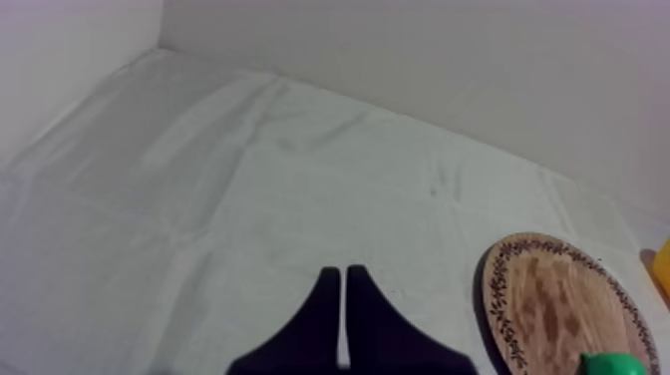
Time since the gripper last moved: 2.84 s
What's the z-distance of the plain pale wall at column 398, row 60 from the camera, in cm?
63.4
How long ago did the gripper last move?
The gripper last moved 2.84 s ago.
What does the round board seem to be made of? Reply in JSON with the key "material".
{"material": "wood"}
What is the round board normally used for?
It is normally used for cutting or serving food.
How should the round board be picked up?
Grip it firmly by its edge and keep it level so nothing on it slides off.
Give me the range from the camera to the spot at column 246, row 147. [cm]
47.8
